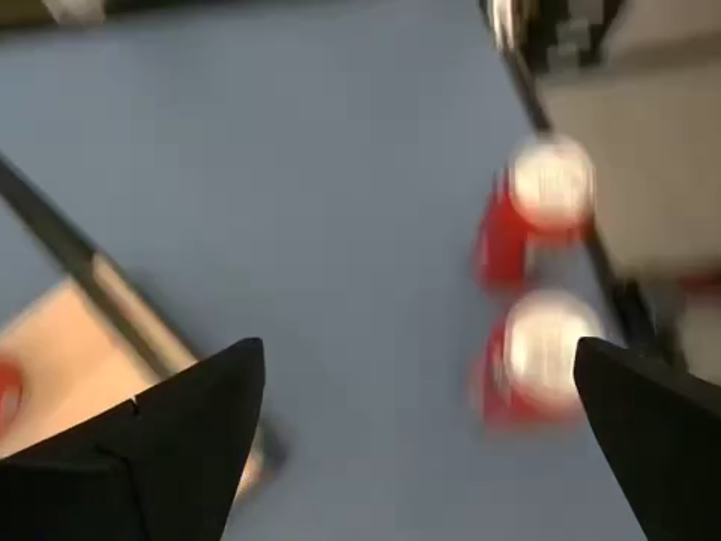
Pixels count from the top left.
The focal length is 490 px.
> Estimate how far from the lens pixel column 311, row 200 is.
~0.435 metres
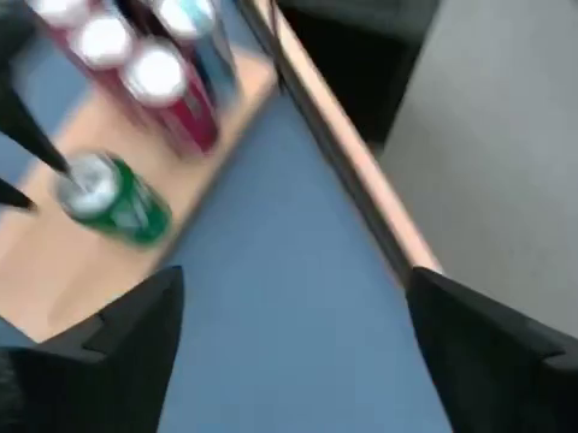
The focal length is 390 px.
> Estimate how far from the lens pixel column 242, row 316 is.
~0.415 metres
